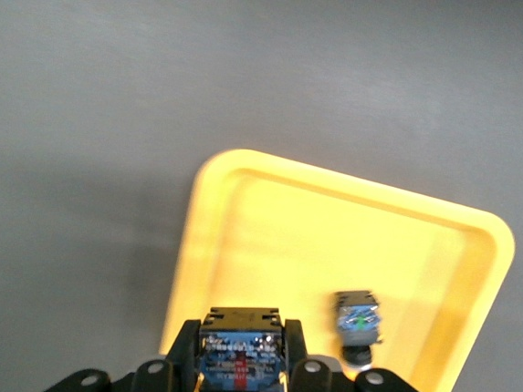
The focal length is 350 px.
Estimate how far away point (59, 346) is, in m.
0.350
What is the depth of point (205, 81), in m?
0.286
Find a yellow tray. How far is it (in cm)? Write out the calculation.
Position in the image: (285, 232)
Endpoints: (182, 246), (489, 307)
Apparent size = √((489 - 182)² + (307 - 246)²) = 313 px
Physical size ≈ 26.5 cm
Depth = focal length × physical size / apparent size = 350 × 26.5 / 313 = 29.6 cm
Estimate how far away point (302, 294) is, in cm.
32.9
